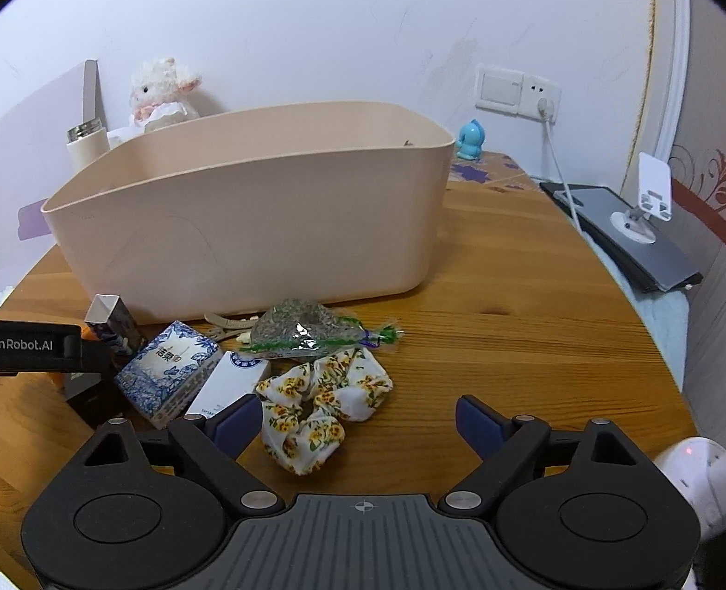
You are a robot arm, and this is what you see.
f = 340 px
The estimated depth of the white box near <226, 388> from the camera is 0.176 m.
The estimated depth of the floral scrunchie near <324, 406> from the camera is 0.165 m.
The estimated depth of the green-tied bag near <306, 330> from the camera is 0.184 m.
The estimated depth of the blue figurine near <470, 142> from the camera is 0.523 m.
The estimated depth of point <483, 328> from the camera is 0.234 m.
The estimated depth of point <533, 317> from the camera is 0.243 m.
